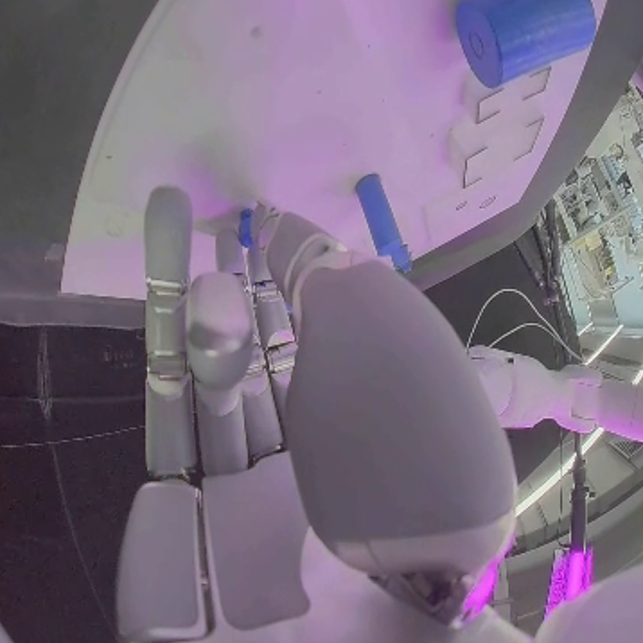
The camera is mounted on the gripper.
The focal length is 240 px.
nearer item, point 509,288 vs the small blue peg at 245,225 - the small blue peg at 245,225
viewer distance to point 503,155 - 12.9 cm
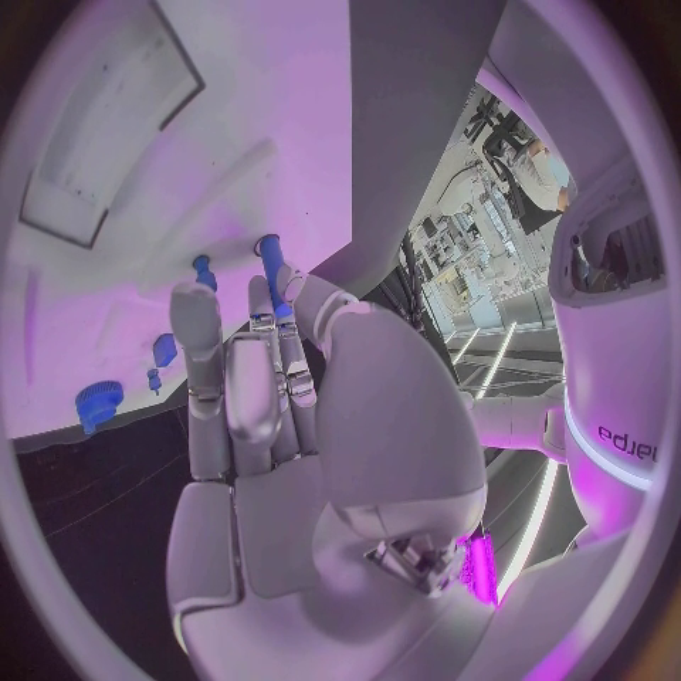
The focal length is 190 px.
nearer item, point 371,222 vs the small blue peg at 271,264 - the small blue peg at 271,264
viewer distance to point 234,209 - 9.5 cm
